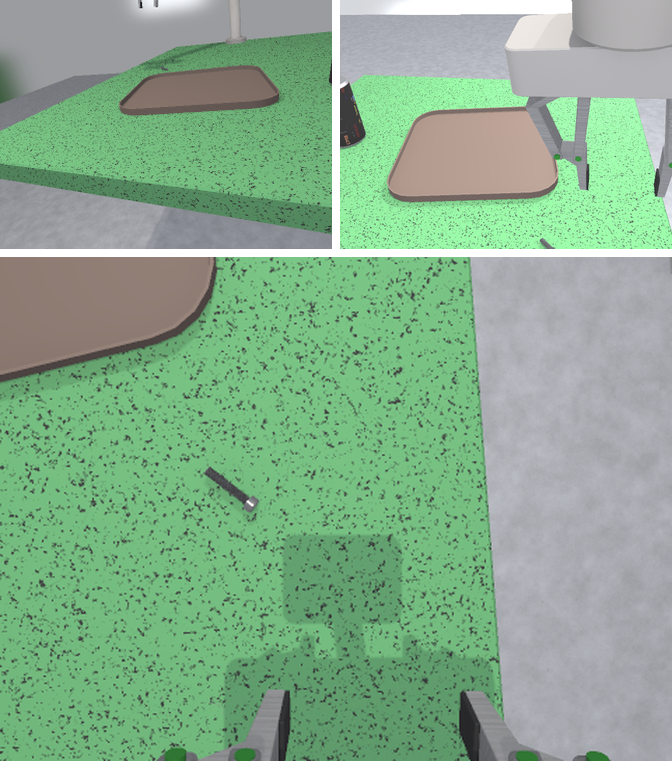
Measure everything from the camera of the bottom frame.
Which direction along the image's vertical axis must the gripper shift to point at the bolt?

Up.

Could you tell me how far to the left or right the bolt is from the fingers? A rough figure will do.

Left: 71 mm.

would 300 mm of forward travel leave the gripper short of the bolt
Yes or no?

No.

